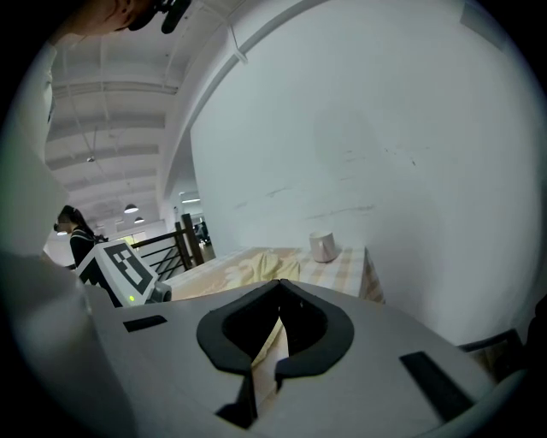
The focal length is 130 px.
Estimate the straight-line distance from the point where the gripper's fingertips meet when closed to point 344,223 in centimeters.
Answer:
42.2

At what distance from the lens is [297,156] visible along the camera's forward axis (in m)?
0.502

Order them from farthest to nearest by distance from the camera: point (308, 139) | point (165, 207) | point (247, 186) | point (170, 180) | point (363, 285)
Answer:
point (165, 207)
point (170, 180)
point (247, 186)
point (308, 139)
point (363, 285)

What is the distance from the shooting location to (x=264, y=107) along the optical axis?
0.536 m

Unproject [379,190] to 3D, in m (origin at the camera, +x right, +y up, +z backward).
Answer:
(0.331, 0.086, -0.347)

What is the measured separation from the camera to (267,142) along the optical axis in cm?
57.6

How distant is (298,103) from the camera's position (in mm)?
434

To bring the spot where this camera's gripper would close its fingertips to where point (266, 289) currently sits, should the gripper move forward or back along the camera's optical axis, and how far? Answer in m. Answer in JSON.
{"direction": "back", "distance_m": 0.018}

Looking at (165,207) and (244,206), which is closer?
(244,206)

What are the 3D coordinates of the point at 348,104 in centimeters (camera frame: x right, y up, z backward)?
(24.9, 39.3, -33.1)

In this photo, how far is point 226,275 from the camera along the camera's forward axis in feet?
1.552

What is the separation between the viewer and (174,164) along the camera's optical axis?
1.826 meters

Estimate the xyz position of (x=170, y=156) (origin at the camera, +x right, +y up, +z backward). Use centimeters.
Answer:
(-186.7, 106.5, -174.6)

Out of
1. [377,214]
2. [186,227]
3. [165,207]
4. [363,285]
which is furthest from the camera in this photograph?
[165,207]

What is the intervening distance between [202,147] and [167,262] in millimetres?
3035

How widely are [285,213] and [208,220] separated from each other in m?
0.909

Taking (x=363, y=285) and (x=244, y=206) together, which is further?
(x=244, y=206)

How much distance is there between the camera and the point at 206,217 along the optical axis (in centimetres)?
120.6

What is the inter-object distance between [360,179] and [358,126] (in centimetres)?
18.3

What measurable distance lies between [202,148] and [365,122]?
4.144 feet

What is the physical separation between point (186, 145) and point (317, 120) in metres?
1.886

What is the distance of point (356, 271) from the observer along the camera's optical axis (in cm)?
29.1

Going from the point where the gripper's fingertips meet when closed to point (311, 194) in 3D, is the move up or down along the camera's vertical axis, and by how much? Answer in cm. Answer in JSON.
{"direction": "up", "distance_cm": 14.3}

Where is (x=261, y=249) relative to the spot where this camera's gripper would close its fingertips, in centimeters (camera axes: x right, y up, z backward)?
(-8.0, -13.1, -60.8)

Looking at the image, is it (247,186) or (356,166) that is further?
(247,186)

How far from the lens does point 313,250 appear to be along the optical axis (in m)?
0.414

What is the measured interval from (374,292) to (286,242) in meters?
0.439
